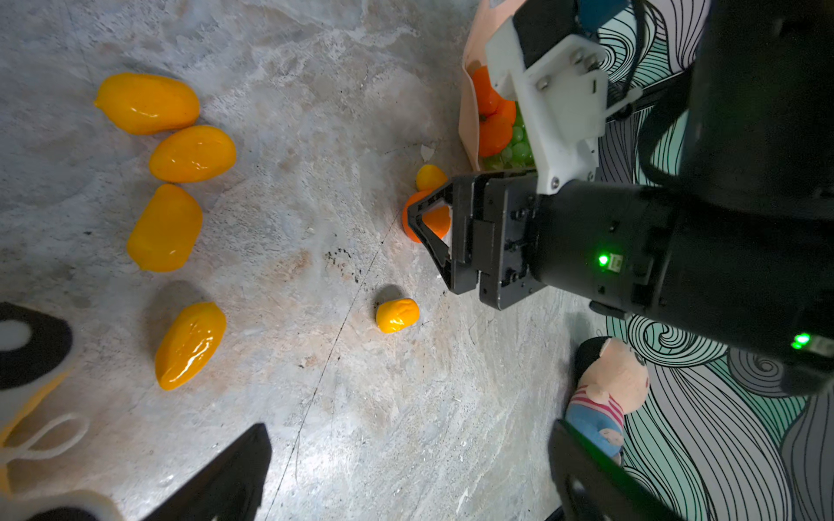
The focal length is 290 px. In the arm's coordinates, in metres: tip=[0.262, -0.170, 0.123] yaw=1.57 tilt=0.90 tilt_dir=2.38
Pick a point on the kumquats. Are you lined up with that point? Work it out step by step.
Kumquats: pixel (191, 153)
Spot straight below the gripper: (281, 377)
Gap right in the image ≈ -0.056 m
Gap up in the image ≈ 0.108 m
Image right, in the arm's axes = (cos(yaw), sin(yaw)) = (cos(1.57), sin(1.57)) = (0.001, 1.000)
Image up, in the arm's axes = (-sin(yaw), cos(yaw)) = (-1.000, 0.001)
Move = gap right × image right + gap up × image up = -0.056 × (0.001, 1.000) + 0.108 × (-1.000, 0.001) = (-0.108, -0.056) m
Target = tip + move = (0.262, -0.170) + (-0.108, -0.056) = (0.154, -0.226) m
Distance to move = √((-0.108)² + (-0.056)²) = 0.122 m
Lined up (within 0.02 m)? 0.122 ≥ 0.02, so no
